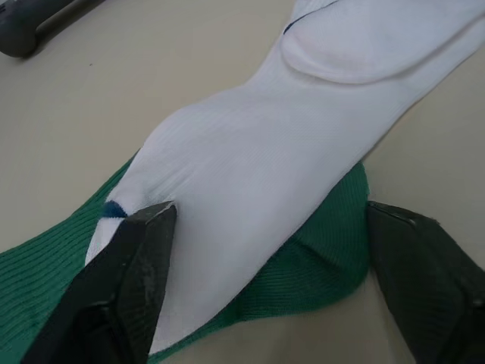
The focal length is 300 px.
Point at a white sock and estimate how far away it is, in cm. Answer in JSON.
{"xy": [354, 41], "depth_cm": 12.8}
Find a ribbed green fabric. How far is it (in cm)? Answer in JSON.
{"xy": [319, 267], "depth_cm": 9.3}
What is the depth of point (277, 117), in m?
0.117
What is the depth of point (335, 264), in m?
0.092
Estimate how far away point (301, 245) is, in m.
0.095
